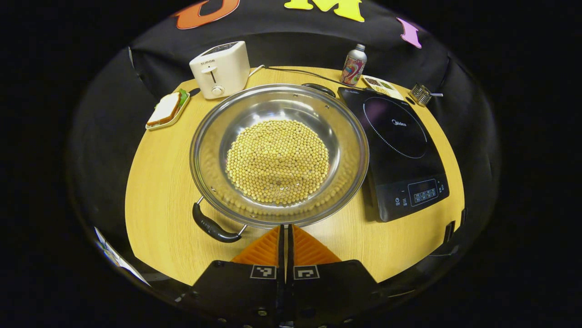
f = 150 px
Which is closer to the camera if you compare the pot at pixel column 278, row 155 and the black handle at pixel column 213, row 226? the black handle
What distance separates the spot at column 321, row 237 from the camera? 20.8 centimetres
Could you estimate how far the spot at column 291, row 209 is from the camera? 20.6 centimetres
Give the depth of the spot at column 228, row 119 relative to the camera. 25.4 centimetres
Is the spot at column 188, row 245 more remote from the camera than the spot at column 279, row 104? nope
Less than 40 centimetres between the lens and the spot at column 255, row 188? yep
Please compute the straight-line distance between the spot at column 228, row 119 and the black handle at pixel column 213, row 226. 21.9 centimetres
